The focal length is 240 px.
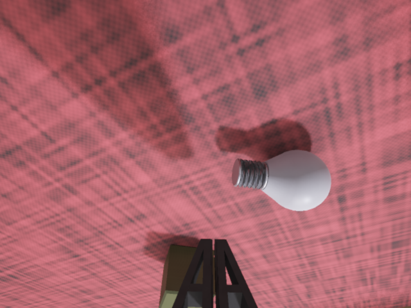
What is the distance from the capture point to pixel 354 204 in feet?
0.506

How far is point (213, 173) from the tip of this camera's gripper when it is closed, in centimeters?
3.9

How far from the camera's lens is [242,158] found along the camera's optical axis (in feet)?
0.416

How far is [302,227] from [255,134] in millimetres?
94

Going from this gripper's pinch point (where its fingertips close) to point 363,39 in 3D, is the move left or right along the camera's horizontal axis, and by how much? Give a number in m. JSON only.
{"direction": "right", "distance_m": 0.056}

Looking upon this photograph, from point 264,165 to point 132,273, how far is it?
0.175 meters

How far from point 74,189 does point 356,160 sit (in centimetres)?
16.2

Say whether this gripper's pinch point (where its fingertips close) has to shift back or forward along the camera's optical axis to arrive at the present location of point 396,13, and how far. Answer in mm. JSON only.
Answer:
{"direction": "back", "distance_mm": 27}

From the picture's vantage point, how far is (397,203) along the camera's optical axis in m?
0.154

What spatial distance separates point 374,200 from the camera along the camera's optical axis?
0.151 m

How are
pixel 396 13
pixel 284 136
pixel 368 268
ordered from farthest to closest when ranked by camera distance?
1. pixel 368 268
2. pixel 284 136
3. pixel 396 13

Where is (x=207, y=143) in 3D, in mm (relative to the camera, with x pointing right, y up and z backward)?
(1, 5, -120)

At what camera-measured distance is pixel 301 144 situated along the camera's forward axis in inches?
4.77

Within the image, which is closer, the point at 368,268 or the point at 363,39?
the point at 363,39

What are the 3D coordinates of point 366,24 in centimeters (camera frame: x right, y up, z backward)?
(5.9, 4.7, -8.6)

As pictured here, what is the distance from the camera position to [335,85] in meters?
0.101

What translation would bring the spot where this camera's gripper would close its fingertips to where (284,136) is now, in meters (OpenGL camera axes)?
(0.036, 0.051, -0.007)

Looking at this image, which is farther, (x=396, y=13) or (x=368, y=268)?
(x=368, y=268)

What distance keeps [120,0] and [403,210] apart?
0.661ft

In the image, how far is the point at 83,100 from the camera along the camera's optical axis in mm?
104

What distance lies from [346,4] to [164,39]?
2.57 inches

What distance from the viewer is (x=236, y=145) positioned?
12.1cm

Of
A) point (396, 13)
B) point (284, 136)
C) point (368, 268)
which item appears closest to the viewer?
point (396, 13)

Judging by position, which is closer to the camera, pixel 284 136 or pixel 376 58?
pixel 376 58

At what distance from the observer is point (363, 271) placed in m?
0.219

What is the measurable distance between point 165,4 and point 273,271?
22.3 cm

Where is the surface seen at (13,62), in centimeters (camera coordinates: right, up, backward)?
(-7.6, 3.6, -9.3)
